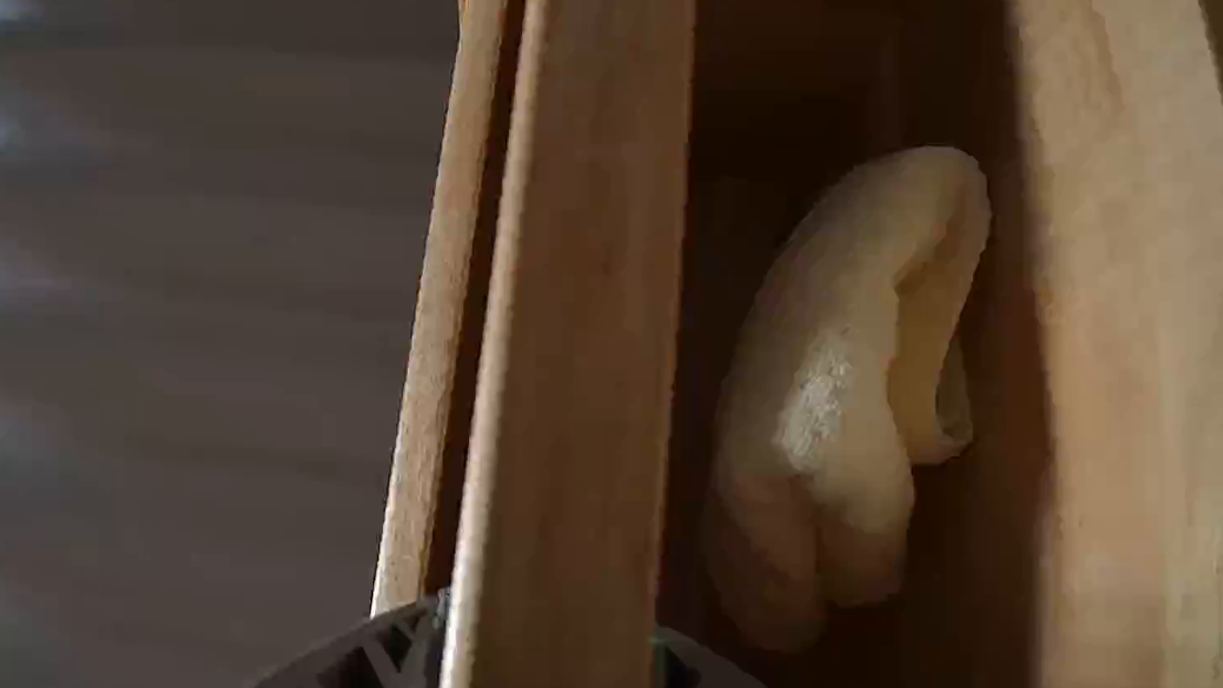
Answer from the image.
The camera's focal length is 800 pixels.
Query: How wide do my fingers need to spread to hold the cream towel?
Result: Approximately 96 mm
